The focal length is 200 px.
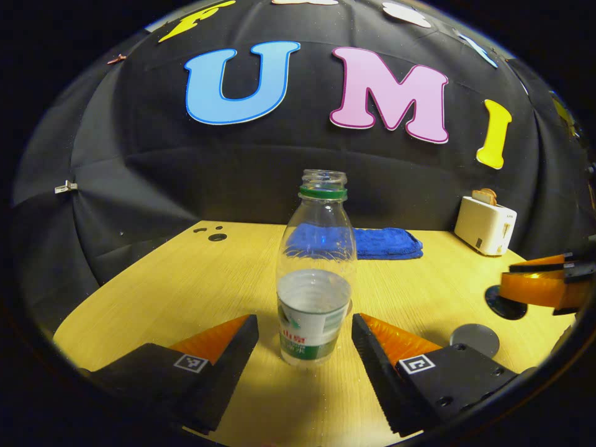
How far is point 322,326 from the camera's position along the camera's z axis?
0.451 feet

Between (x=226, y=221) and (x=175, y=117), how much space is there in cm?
43.0

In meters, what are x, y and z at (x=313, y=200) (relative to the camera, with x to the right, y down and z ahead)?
(0.010, -0.016, 0.125)

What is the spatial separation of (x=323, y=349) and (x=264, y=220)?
0.50 m

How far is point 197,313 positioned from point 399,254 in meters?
0.44

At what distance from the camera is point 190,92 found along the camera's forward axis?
392 millimetres

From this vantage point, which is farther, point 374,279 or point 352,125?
point 352,125

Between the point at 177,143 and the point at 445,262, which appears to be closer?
the point at 445,262

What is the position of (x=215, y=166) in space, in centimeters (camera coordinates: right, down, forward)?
(-24.1, -18.8, 52.0)

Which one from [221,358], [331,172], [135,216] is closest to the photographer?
[221,358]

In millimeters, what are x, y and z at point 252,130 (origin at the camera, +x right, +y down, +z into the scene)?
(-122, -279, 465)

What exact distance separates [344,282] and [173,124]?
25.54 inches

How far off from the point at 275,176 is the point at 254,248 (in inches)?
9.21

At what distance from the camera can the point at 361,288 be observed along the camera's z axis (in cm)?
32.1

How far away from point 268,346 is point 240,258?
24.1 cm

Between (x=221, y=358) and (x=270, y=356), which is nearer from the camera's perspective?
(x=221, y=358)

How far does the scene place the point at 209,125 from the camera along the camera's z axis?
456 millimetres

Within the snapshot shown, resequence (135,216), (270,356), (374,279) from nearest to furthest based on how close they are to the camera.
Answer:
(270,356)
(374,279)
(135,216)

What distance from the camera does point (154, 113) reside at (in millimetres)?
417

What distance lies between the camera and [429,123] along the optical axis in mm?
410

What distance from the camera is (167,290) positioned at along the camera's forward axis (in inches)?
11.34

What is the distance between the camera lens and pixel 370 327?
0.391 feet

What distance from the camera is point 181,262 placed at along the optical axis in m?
0.39
